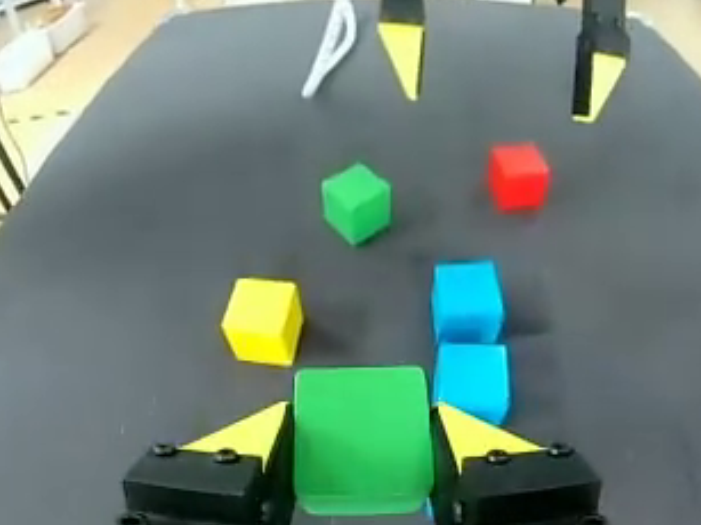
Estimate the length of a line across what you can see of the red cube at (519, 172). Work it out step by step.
True span ≈ 4.2 cm
Opposite edges: (519, 144), (519, 208)
Span in the image = 208 - 144 = 64 px
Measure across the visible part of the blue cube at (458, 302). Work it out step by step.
True span ≈ 3.3 cm
Opposite edges: (432, 302), (501, 302)
Span in the image = 501 - 432 = 69 px
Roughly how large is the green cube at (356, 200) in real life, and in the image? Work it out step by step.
True span ≈ 4.6 cm
Opposite edges: (356, 165), (356, 243)
Span in the image = 243 - 165 = 78 px
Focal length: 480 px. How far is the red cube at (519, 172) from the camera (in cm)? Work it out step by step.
Distance = focal length * true span / span in the image = 480 * 4.2 / 64 = 31.5 cm
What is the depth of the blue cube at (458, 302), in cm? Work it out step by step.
Distance = focal length * true span / span in the image = 480 * 3.3 / 69 = 23.0 cm
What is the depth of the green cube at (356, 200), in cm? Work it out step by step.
Distance = focal length * true span / span in the image = 480 * 4.6 / 78 = 28.3 cm
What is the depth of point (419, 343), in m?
0.24
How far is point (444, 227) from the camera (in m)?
0.30
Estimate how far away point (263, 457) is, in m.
0.08
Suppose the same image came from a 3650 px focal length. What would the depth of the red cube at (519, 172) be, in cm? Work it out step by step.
Distance = focal length * true span / span in the image = 3650 * 4.2 / 64 = 239.5 cm
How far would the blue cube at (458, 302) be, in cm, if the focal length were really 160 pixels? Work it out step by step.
Distance = focal length * true span / span in the image = 160 * 3.3 / 69 = 7.7 cm
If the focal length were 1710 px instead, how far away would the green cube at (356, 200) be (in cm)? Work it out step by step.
Distance = focal length * true span / span in the image = 1710 * 4.6 / 78 = 100.8 cm
